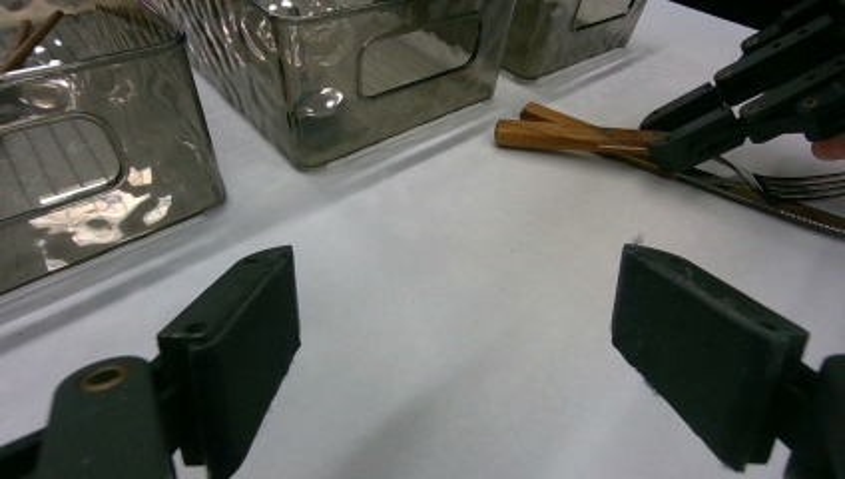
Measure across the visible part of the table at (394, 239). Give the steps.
Physical size ≈ 33.5 cm
Edges: (156, 239), (834, 239)
Size in pixels = 834 - 156 = 678 px
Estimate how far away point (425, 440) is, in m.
0.140
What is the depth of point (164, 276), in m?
0.173
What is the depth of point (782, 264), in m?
0.212
